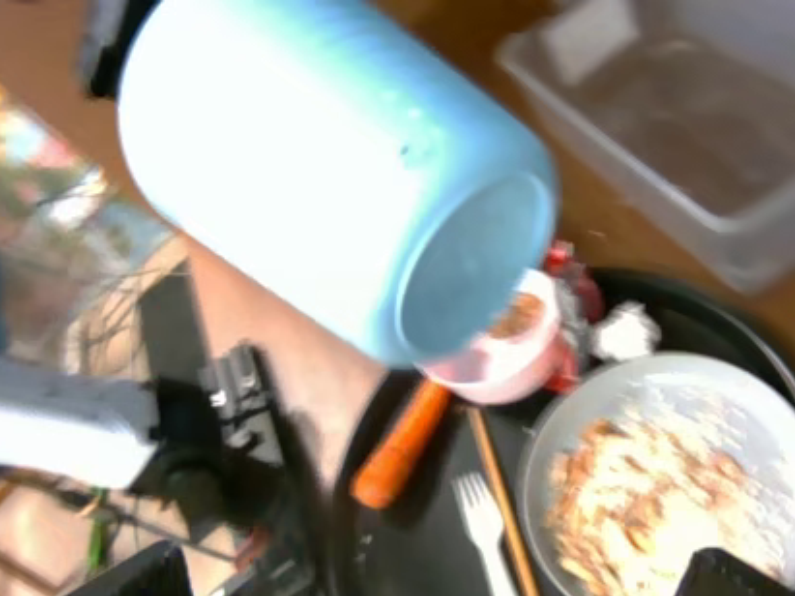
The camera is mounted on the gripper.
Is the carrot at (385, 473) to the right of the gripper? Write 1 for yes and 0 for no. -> 0
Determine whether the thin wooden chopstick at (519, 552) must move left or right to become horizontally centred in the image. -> Left
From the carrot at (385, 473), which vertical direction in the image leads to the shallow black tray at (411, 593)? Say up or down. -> Down
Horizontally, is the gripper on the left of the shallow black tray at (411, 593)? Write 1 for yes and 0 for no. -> 0
